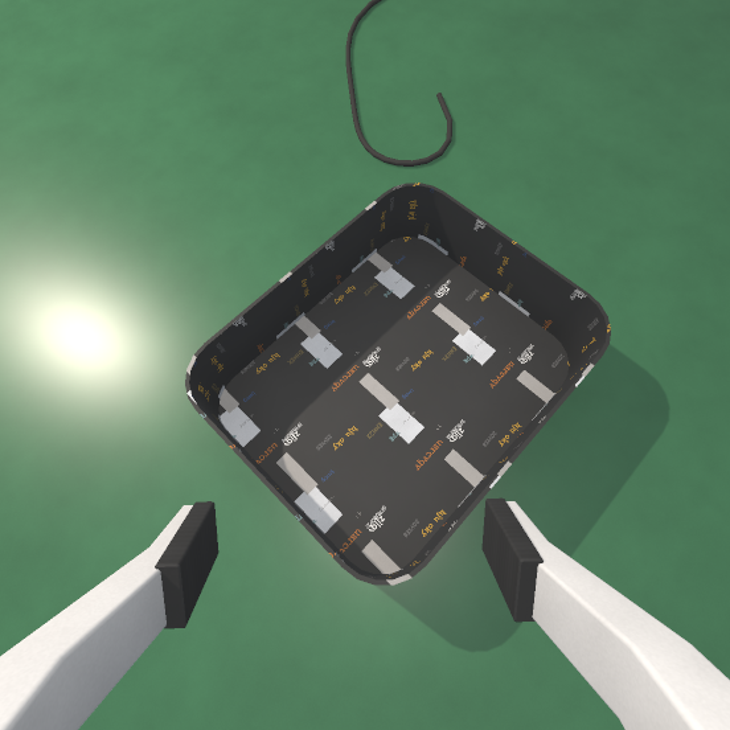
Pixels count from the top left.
- Camera distance of the bin seen at x=397, y=376? Use centimetres. Just the number.
= 34.6
- Looking at this photo, what's the depth of the spot at pixel x=680, y=565? Use centimetres. Just the number.
= 29.8
- Judging from the image, how far is the bin seen at x=397, y=376 from the spot at pixel x=357, y=66? Use centimetres. Just the number.
= 34.9
- how far the spot at pixel x=58, y=217 from the spot at pixel x=471, y=557
Use centimetres. Just the number.
= 44.4
